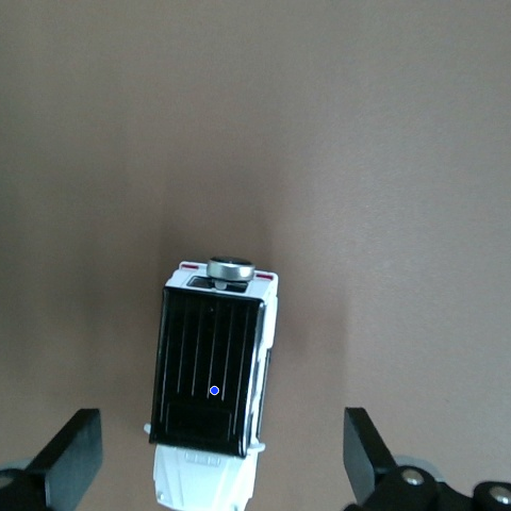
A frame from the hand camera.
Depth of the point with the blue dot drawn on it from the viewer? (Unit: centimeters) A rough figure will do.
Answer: 17
